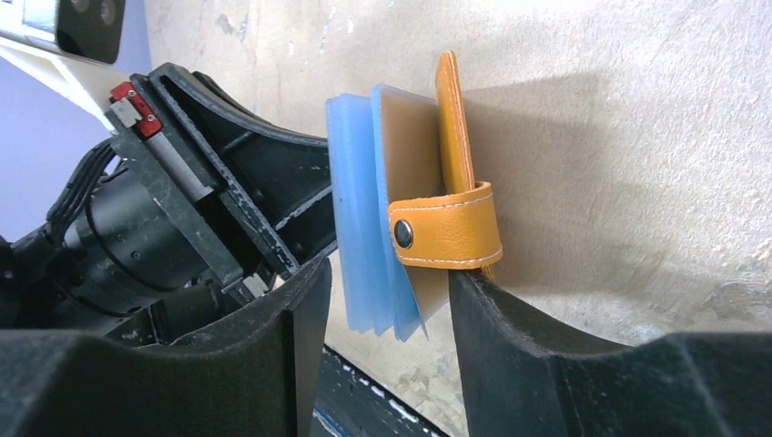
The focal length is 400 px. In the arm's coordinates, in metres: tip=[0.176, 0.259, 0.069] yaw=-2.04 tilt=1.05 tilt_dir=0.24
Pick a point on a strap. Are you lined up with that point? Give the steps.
Strap: pixel (443, 225)
Spot straight below the gripper: (389, 265)
Gap right in the image ≈ 0.036 m
Gap up in the image ≈ 0.022 m
Image right, in the arm's axes = (cos(yaw), sin(yaw)) = (cos(-2.04), sin(-2.04)) = (-0.452, -0.892)
Image up, in the arm's axes = (-sin(yaw), cos(yaw)) = (0.892, -0.452)
Move = gap right × image right + gap up × image up = 0.036 × (-0.452, -0.892) + 0.022 × (0.892, -0.452) = (0.003, -0.042) m
Goal = tip + move = (0.176, 0.259) + (0.003, -0.042) = (0.179, 0.217) m
Length of the move = √(0.003² + (-0.042)²) = 0.042 m
Lined up (within 0.02 m)? 0.042 ≥ 0.02, so no
